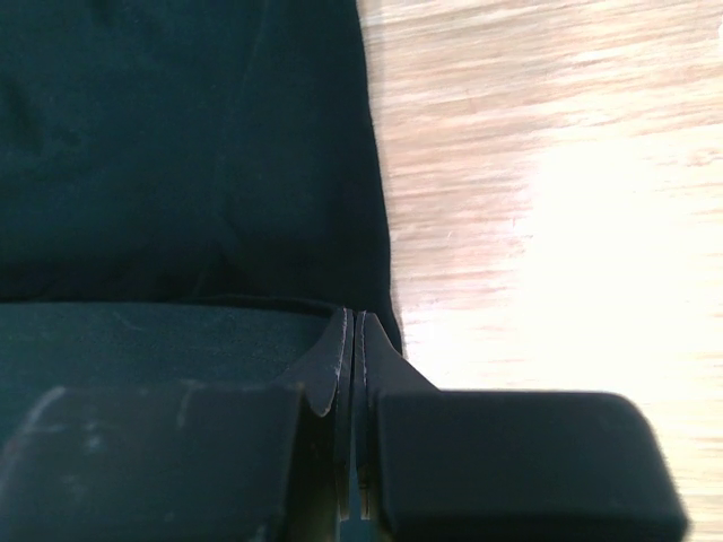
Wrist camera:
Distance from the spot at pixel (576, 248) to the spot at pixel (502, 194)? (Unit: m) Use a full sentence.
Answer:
From the spot at pixel (502, 194) to the spot at pixel (576, 248) it is 0.040 meters.
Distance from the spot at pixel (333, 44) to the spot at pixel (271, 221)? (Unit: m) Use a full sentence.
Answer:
From the spot at pixel (271, 221) to the spot at pixel (333, 44) it is 0.080 meters.
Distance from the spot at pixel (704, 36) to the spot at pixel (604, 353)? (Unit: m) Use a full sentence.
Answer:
From the spot at pixel (604, 353) to the spot at pixel (704, 36) it is 0.132 meters.
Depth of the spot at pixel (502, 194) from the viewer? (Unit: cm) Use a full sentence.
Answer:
The distance between the lens and the spot at pixel (502, 194) is 19.0 centimeters.
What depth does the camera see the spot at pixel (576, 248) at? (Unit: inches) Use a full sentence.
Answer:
The spot at pixel (576, 248) has a depth from the camera of 7.5 inches.
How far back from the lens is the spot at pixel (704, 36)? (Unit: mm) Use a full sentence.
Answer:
The spot at pixel (704, 36) appears at a camera distance of 162 millimeters.
